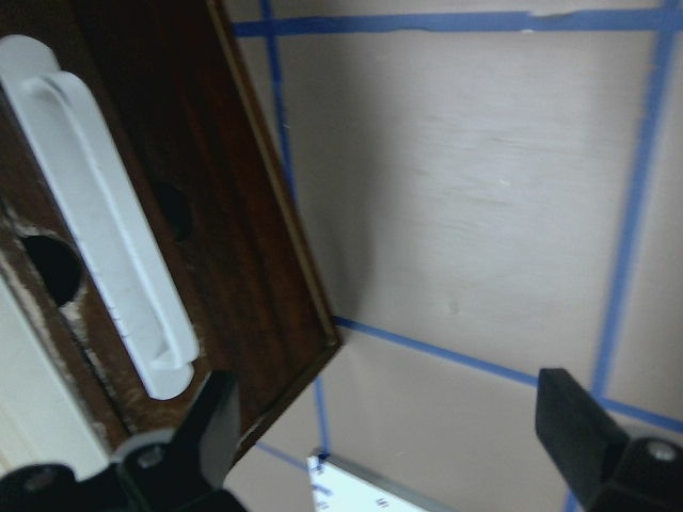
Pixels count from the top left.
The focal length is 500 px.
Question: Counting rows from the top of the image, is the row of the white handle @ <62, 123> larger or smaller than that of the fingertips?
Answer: smaller

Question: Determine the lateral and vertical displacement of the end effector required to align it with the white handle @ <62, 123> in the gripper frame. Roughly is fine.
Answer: left by 15 centimetres, then up by 8 centimetres

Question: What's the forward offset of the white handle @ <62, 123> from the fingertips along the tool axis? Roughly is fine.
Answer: 9 centimetres

